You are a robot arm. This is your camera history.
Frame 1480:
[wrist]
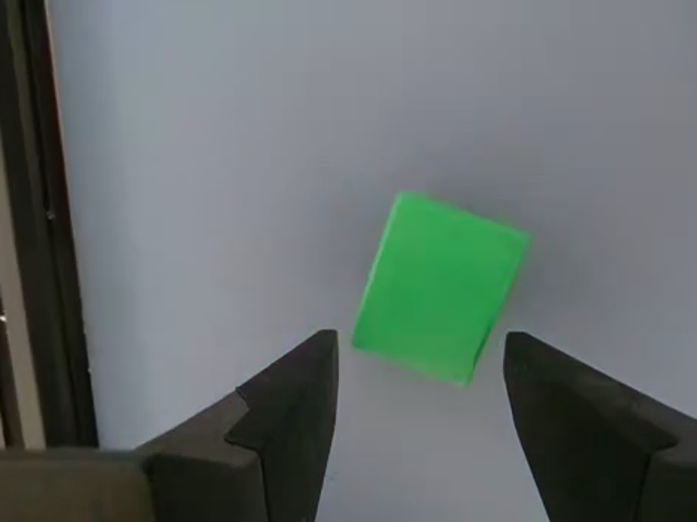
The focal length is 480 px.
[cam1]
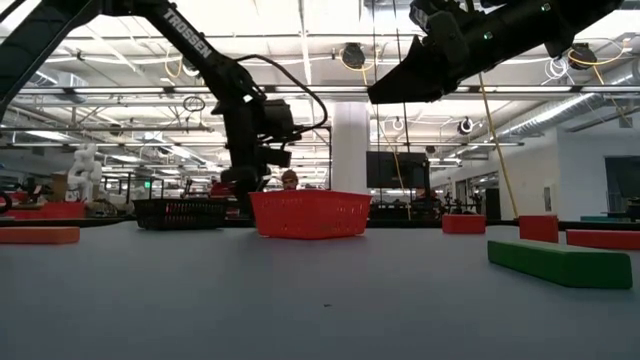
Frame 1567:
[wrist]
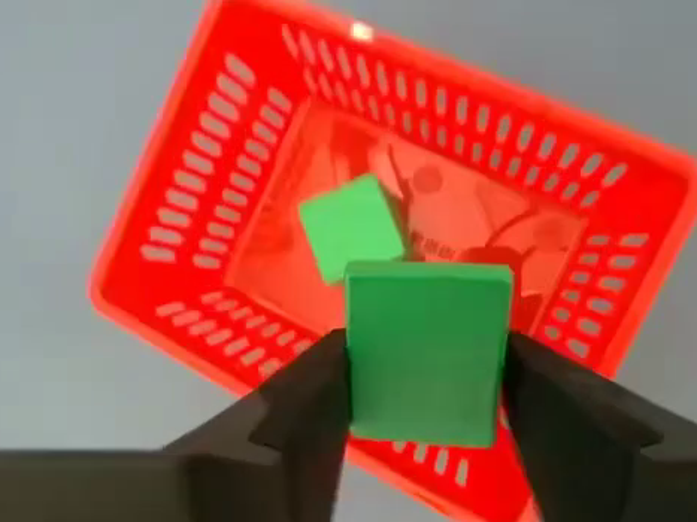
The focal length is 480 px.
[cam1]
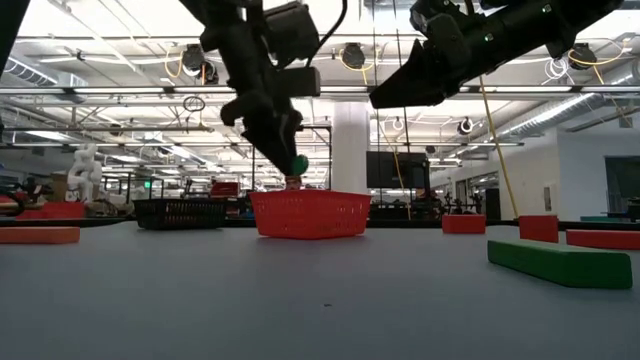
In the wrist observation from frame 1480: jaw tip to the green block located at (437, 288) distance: 19 mm
